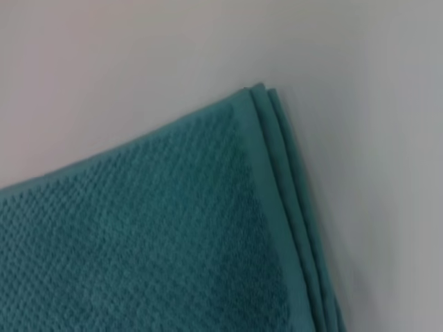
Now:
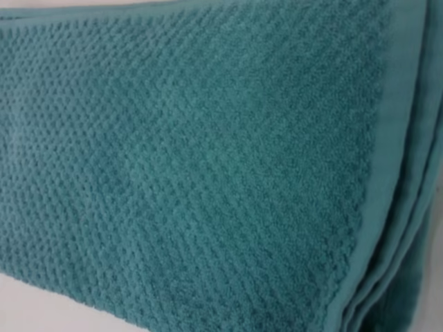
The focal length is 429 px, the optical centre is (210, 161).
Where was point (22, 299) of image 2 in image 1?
out of view
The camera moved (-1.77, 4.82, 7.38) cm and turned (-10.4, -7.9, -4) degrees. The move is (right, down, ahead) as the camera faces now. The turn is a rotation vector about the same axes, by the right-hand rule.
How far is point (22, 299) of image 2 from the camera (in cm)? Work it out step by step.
Same point in image 1: out of view, so can't triangulate
Estimated depth ≈ 27.4 cm
